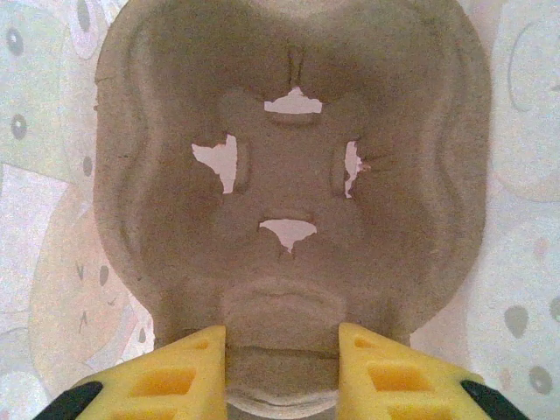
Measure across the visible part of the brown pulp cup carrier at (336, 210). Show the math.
Actual size ~ 10.1 cm
Edges: (95, 210), (485, 210)
Size in pixels = 485 - 95 = 390 px
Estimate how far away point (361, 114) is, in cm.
12.0
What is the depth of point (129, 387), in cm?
6.4
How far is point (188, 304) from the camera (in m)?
0.10
